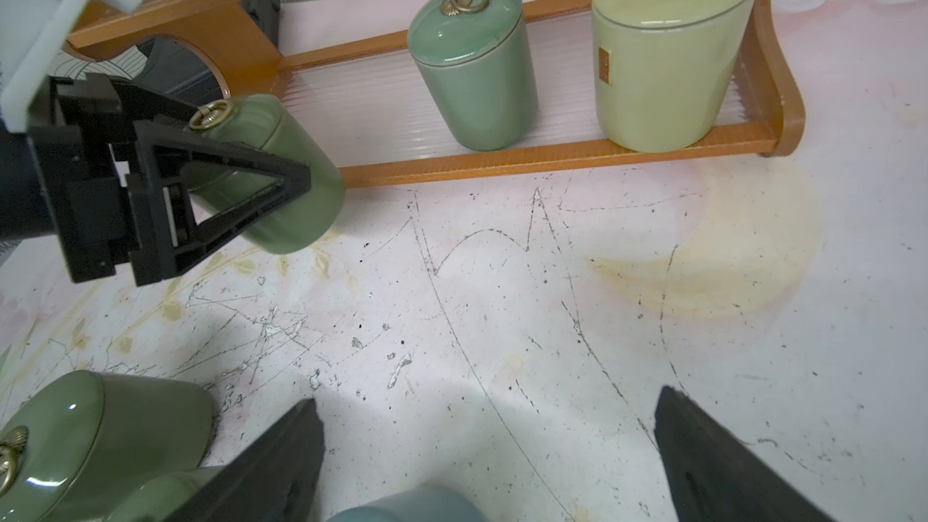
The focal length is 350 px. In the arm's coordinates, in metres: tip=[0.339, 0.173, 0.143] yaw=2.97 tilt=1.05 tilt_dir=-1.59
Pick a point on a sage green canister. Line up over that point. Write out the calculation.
Sage green canister: at (102, 431)
Going straight down, the gripper lands at: (545, 435)
Offset right in the image ≈ -0.244 m
Offset up in the image ≈ -0.002 m
Image right, in the arm's axes = (cos(yaw), sin(yaw)) = (cos(2.97), sin(2.97)) = (-0.985, 0.171)
Image up, in the arm's axes = (-sin(yaw), cos(yaw)) = (-0.171, -0.985)
Move = offset right × image right + offset up × image up = -0.244 × (-0.985, 0.171) + (-0.002) × (-0.171, -0.985) = (0.241, -0.040) m
New position = tip + move = (0.339, 0.173) + (0.241, -0.040) = (0.580, 0.133) m
Length of the move = √(0.241² + (-0.040)²) = 0.244 m
Lined up already (within 0.02 m)? 0.244 ≥ 0.02, so no
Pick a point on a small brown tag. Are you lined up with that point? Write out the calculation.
Small brown tag: at (603, 53)
Going straight down, the gripper lands at: (545, 435)
Offset right in the image ≈ 0.058 m
Offset up in the image ≈ 0.173 m
Image right, in the arm's axes = (cos(yaw), sin(yaw)) = (cos(2.97), sin(2.97)) = (-0.985, 0.171)
Image up, in the arm's axes = (-sin(yaw), cos(yaw)) = (-0.171, -0.985)
Move = offset right × image right + offset up × image up = 0.058 × (-0.985, 0.171) + 0.173 × (-0.171, -0.985) = (-0.087, -0.160) m
New position = tip + move = (0.339, 0.173) + (-0.087, -0.160) = (0.252, 0.013) m
Length of the move = √((-0.087)² + (-0.160)²) = 0.182 m
Lined up (within 0.02 m)? 0.182 ≥ 0.02, so no
